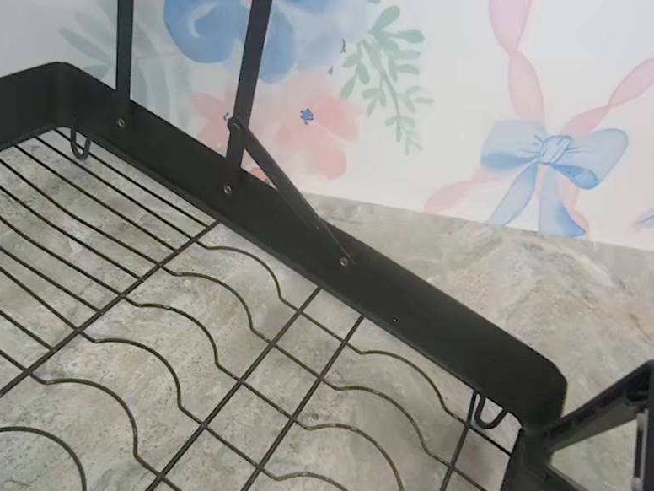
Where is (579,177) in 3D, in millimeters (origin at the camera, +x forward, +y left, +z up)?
(576, -249, 60)

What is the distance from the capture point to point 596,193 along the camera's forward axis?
1.944ft

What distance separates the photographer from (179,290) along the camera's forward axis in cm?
37.8

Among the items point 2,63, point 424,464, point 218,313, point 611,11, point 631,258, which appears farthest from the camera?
point 631,258

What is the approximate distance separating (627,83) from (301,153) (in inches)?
11.56

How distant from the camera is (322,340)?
1.219 ft

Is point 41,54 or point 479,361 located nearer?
point 479,361

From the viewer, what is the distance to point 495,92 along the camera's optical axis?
509 mm

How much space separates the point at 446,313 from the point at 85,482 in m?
0.22

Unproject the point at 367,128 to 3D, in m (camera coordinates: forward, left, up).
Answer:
(0.513, -0.034, 0.093)

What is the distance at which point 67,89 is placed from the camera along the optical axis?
0.42 m

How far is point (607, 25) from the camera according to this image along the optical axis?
48.7 centimetres

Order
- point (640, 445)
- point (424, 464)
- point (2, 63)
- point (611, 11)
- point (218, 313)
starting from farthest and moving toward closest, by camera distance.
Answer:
point (611, 11) > point (2, 63) > point (218, 313) > point (424, 464) > point (640, 445)

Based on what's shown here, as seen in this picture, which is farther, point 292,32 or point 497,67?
point 497,67

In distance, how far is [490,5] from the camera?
18.24 inches

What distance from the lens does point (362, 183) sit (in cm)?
54.6

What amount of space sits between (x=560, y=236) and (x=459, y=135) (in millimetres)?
161

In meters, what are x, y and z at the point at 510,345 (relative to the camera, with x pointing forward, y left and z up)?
(0.342, -0.111, -0.058)

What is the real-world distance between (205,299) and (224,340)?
0.04 meters

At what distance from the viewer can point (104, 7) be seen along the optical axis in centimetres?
42.2

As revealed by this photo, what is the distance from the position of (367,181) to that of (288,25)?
15.4 cm

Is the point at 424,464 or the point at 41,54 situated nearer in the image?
the point at 424,464

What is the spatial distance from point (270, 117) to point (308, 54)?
58 mm
